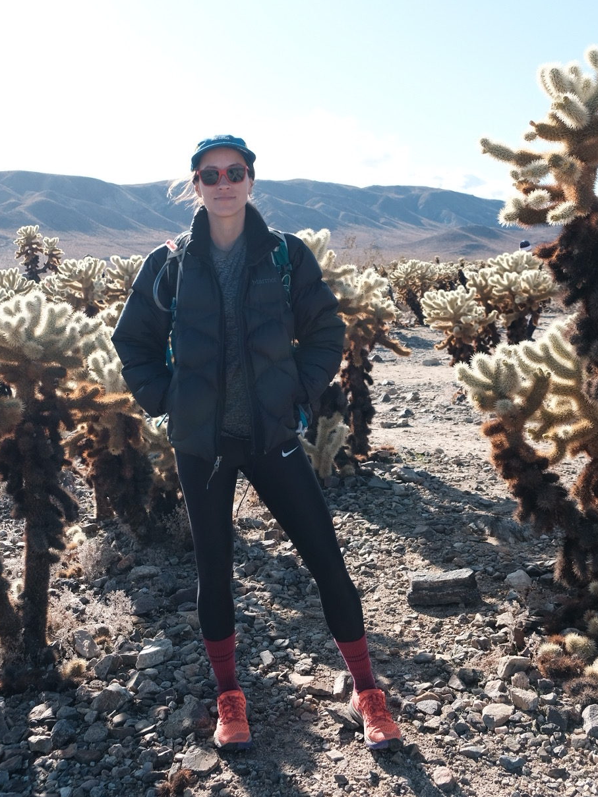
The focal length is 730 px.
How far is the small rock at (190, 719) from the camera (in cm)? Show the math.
Opposite edges: (162, 726), (212, 726)
Real size: about 25.4 cm
Size in pixels = 212 - 162 = 50 px
Distance from the camera = focal length * real size / size in pixels = 730 * 25.4 / 50 = 370.8 cm
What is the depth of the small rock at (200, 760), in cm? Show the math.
Opposite edges: (181, 761), (219, 761)
Real size: about 18.0 cm
Size in pixels = 219 - 181 = 38 px
Distance from the camera = focal length * real size / size in pixels = 730 * 18.0 / 38 = 345.8 cm
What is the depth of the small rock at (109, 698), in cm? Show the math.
Opposite edges: (124, 687), (99, 713)
Real size: about 19.8 cm
Size in pixels = sqrt((124 - 99)^2 + (713 - 687)^2) = 36 px
Distance from the camera = focal length * real size / size in pixels = 730 * 19.8 / 36 = 401.5 cm
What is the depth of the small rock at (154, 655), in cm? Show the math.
Opposite edges: (135, 665), (173, 647)
Real size: about 24.9 cm
Size in pixels = sqrt((173 - 135)^2 + (665 - 647)^2) = 42 px
Distance from the camera = focal length * real size / size in pixels = 730 * 24.9 / 42 = 432.8 cm
